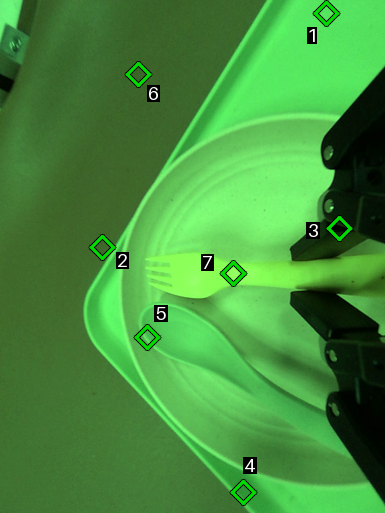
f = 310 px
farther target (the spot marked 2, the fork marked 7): the spot marked 2
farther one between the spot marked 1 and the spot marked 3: the spot marked 1
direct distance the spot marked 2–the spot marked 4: 193 millimetres
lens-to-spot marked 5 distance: 198 millimetres
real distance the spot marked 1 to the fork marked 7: 150 millimetres
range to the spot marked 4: 194 millimetres
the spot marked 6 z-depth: 220 millimetres
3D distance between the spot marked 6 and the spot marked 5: 183 millimetres
